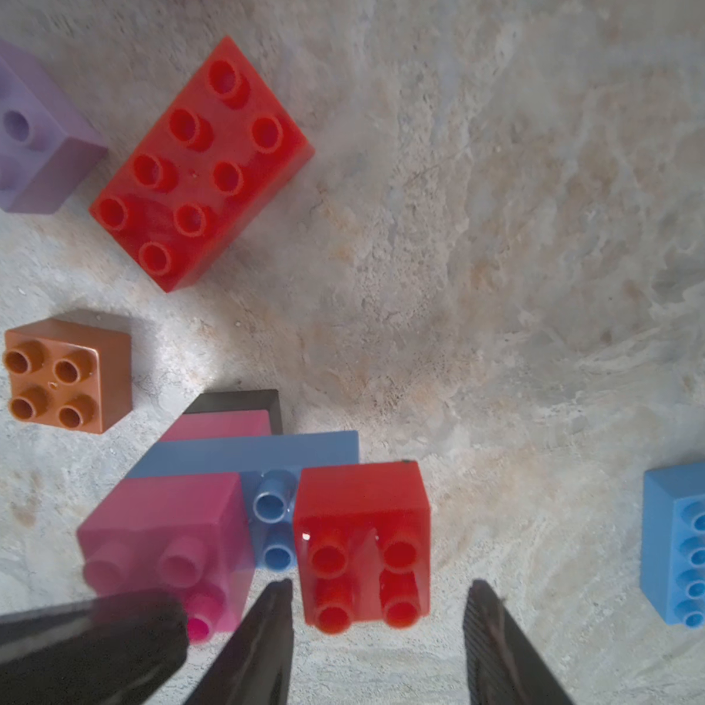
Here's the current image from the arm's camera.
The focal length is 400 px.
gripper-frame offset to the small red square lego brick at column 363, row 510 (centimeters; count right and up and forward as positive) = (-0.3, +2.6, +0.0)
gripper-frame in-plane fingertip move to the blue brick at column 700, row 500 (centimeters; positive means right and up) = (+12.7, -2.3)
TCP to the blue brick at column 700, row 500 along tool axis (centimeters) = 5.7
